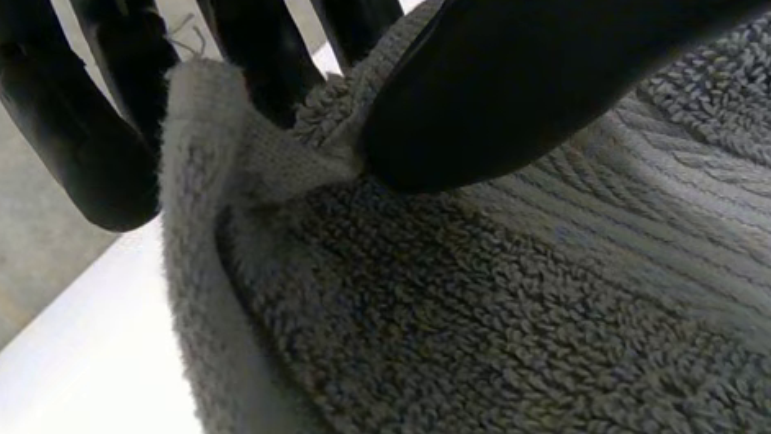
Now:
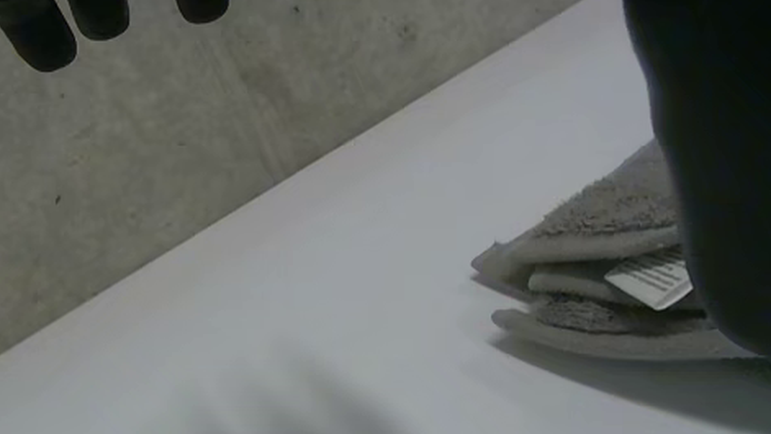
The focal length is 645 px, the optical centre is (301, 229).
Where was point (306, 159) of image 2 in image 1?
out of view
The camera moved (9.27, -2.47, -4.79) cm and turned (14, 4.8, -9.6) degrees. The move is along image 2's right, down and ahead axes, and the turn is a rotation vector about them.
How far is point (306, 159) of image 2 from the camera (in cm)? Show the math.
Same point in image 1: out of view, so can't triangulate
Estimated depth ≈ 70.6 cm
